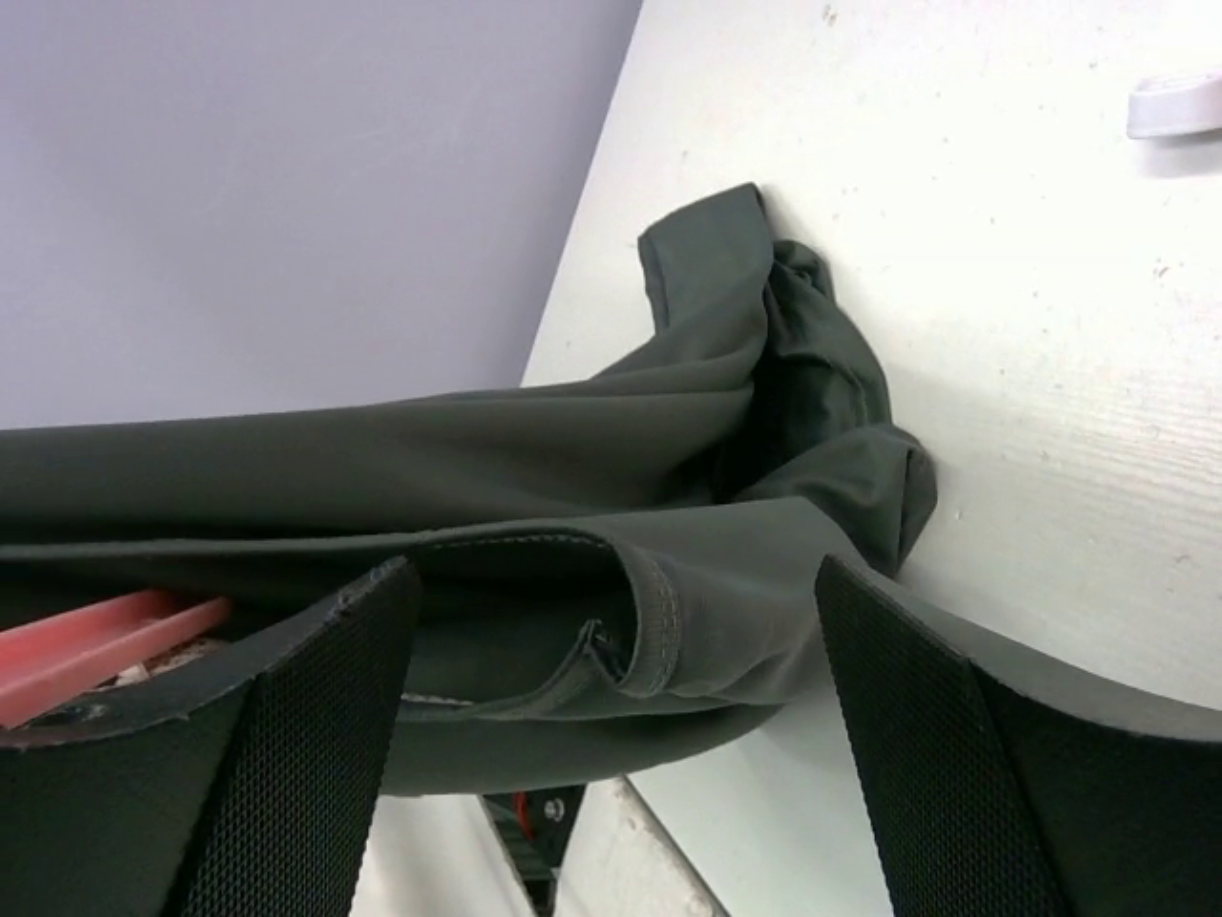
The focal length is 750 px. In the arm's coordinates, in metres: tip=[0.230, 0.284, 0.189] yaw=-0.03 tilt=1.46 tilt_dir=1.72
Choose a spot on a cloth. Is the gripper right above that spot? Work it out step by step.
Cloth: pixel (617, 533)
Going straight down, the gripper lands at: (1108, 670)
Error right in the picture ≈ -0.040 m
Error up in the picture ≈ 0.026 m
Picture right, in the arm's axes = (cos(yaw), sin(yaw)) = (cos(-0.03), sin(-0.03)) = (1.000, -0.030)
Picture up, in the arm's axes = (-sin(yaw), cos(yaw)) = (0.030, 1.000)
Move = error right · picture right + error up · picture up = -0.040 · (1.000, -0.030) + 0.026 · (0.030, 1.000) = (-0.039, 0.027) m
Goal = tip + move = (0.230, 0.284) + (-0.039, 0.027) = (0.191, 0.311) m
Length of the move = √((-0.039)² + 0.027²) = 0.047 m
Lined up (within 0.02 m)? 0.047 ≥ 0.02, so no
